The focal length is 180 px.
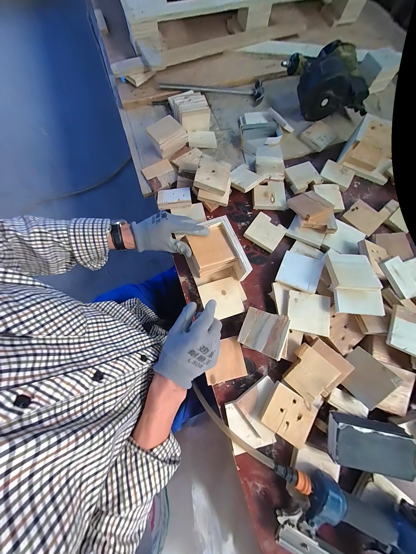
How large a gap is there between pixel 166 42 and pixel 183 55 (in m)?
0.089

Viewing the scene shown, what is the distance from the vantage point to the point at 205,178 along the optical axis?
0.469 m

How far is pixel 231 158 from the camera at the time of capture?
0.565 m

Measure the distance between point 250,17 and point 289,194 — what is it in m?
0.725

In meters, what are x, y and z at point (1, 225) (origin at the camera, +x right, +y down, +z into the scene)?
(-0.318, -0.080, 0.277)

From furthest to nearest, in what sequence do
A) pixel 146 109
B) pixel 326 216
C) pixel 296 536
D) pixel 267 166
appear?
pixel 146 109
pixel 267 166
pixel 326 216
pixel 296 536

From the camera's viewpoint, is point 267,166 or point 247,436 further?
point 267,166

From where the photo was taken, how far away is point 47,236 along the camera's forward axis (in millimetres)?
311

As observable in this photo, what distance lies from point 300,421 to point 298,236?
421 mm

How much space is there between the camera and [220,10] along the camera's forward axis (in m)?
0.591

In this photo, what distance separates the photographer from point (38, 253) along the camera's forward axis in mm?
318

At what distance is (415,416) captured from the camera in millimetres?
358

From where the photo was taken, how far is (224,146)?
58.7cm

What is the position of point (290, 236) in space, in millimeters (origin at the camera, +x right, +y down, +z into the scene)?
(225, -109, 489)

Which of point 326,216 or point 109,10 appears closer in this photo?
point 326,216

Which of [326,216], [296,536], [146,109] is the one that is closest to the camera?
[296,536]

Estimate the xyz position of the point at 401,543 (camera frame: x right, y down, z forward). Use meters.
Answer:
(0.308, 0.424, 0.285)

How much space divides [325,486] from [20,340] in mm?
516

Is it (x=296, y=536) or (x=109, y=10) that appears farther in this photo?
(x=109, y=10)

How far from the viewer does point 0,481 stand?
121 mm

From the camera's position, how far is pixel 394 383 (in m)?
0.337

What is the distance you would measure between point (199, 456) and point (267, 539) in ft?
0.984

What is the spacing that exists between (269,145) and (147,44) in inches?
21.19
